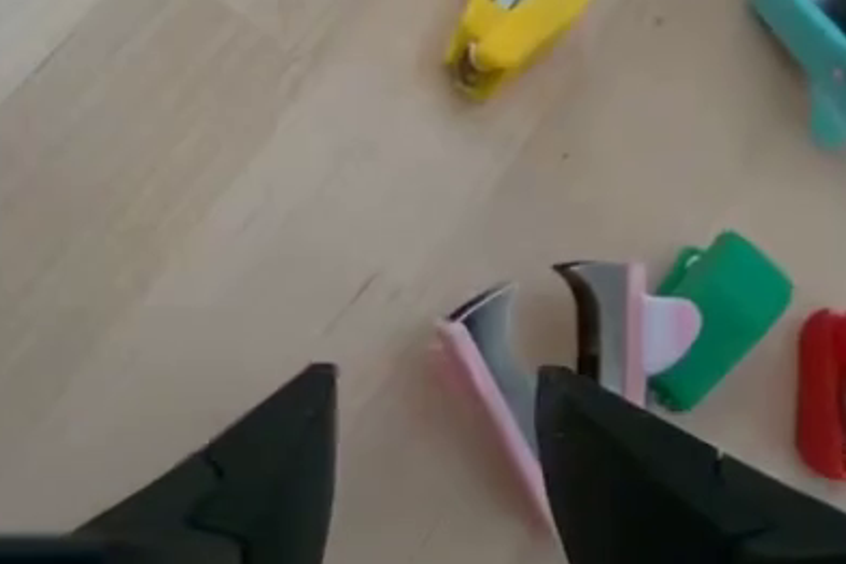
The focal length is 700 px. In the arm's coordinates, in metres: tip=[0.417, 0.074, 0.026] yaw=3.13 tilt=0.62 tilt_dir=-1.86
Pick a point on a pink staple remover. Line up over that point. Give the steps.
Pink staple remover: pixel (500, 360)
Going straight down, the gripper lands at: (394, 407)
Gap right in the picture ≈ 0.021 m
Gap up in the picture ≈ 0.010 m
Picture right, in the arm's axes = (cos(yaw), sin(yaw)) = (cos(3.13), sin(3.13)) = (-1.000, 0.012)
Picture up, in the arm's axes = (-sin(yaw), cos(yaw)) = (-0.012, -1.000)
Move = gap right × picture right + gap up × picture up = 0.021 × (-1.000, 0.012) + 0.010 × (-0.012, -1.000) = (-0.021, -0.010) m
Goal = tip + move = (0.417, 0.074) + (-0.021, -0.010) = (0.396, 0.064) m
Distance to move = √((-0.021)² + (-0.010)²) = 0.023 m
Lined up before the move (within 0.02 m)? 0.023 ≥ 0.02, so no
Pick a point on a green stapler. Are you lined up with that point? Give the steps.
Green stapler: pixel (717, 313)
Going straight down, the gripper lands at: (394, 407)
Gap right in the picture ≈ 0.064 m
Gap up in the picture ≈ 0.020 m
Picture right, in the arm's axes = (cos(yaw), sin(yaw)) = (cos(3.13), sin(3.13)) = (-1.000, 0.012)
Picture up, in the arm's axes = (-sin(yaw), cos(yaw)) = (-0.012, -1.000)
Move = gap right × picture right + gap up × picture up = 0.064 × (-1.000, 0.012) + 0.020 × (-0.012, -1.000) = (-0.064, -0.019) m
Goal = tip + move = (0.417, 0.074) + (-0.064, -0.019) = (0.353, 0.055) m
Distance to move = √((-0.064)² + (-0.019)²) = 0.067 m
Lined up (within 0.02 m)? 0.067 ≥ 0.02, so no
